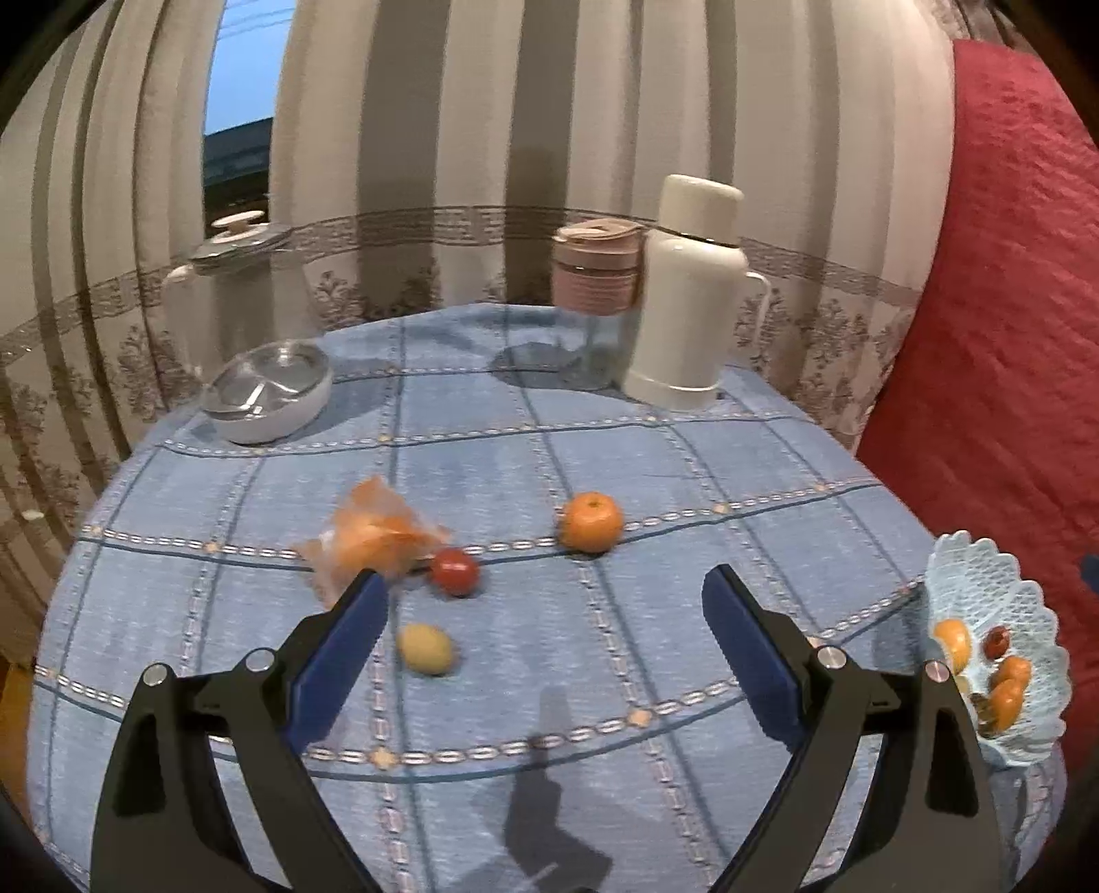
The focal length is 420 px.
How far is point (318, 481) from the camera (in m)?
0.30
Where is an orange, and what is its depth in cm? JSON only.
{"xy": [593, 519], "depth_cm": 26.1}
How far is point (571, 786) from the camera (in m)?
0.15
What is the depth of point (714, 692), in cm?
19.1
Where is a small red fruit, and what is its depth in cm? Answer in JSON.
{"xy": [455, 571], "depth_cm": 23.2}
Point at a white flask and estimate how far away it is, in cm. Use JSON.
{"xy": [700, 280], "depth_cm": 36.4}
